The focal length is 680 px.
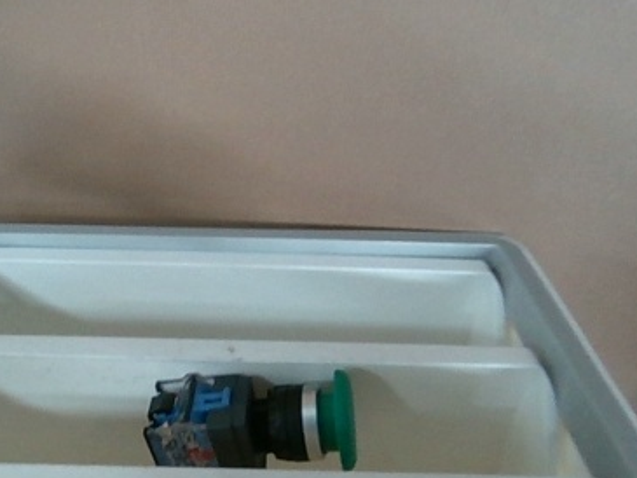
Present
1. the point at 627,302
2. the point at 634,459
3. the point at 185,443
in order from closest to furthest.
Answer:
the point at 634,459
the point at 185,443
the point at 627,302

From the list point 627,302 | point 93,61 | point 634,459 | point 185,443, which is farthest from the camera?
point 627,302

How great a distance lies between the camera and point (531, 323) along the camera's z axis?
29.2 centimetres

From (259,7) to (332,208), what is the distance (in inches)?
3.82

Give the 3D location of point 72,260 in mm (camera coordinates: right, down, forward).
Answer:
(-114, 10, 305)

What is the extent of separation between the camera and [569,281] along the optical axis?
0.355 m

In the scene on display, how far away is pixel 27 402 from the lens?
0.260 meters

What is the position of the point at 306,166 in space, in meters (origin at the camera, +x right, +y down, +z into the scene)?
(-0.006, -0.033, 0.319)

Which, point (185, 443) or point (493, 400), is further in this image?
point (493, 400)

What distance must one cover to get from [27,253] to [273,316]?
120 millimetres

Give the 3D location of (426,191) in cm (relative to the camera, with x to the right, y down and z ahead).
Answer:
(5.0, -2.2, 32.7)

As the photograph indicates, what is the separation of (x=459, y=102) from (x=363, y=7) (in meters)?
0.059

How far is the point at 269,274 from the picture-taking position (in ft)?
1.034

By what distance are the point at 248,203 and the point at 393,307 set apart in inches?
3.37

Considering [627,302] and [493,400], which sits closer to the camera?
[493,400]

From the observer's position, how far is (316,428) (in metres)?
0.244

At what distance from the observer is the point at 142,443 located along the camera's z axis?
270 mm

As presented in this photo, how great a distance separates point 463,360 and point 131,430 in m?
0.137

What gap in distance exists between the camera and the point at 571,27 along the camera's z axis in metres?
0.294

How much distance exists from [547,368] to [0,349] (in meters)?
0.214

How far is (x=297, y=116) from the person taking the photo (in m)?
0.307

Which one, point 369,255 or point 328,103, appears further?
point 369,255

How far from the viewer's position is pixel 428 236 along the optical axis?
1.090 ft
